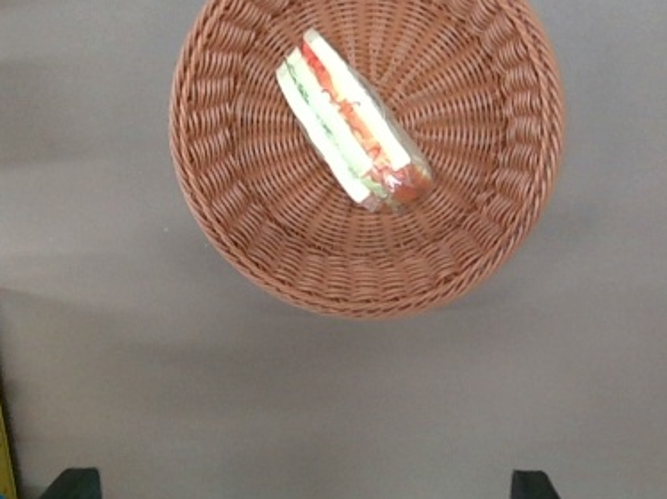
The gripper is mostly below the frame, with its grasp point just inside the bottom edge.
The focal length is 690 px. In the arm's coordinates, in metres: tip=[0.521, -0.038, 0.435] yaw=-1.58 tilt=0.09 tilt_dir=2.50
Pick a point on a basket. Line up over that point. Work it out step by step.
Basket: at (416, 9)
Going straight down, the gripper lands at: (372, 200)
Error right in the image ≈ 0.036 m
Error up in the image ≈ 0.150 m
Image right, in the arm's axes = (cos(yaw), sin(yaw)) = (cos(-1.58), sin(-1.58)) = (-0.009, -1.000)
Image up, in the arm's axes = (-sin(yaw), cos(yaw)) = (1.000, -0.009)
Move = error right * image right + error up * image up = 0.036 * (-0.009, -1.000) + 0.150 * (1.000, -0.009) = (0.150, -0.037) m
Target = tip + move = (0.521, -0.038) + (0.150, -0.037) = (0.671, -0.075) m
Length of the move = sqrt(0.150^2 + (-0.037)^2) = 0.154 m
Lined up before moving (within 0.02 m)? 0.154 >= 0.02, so no
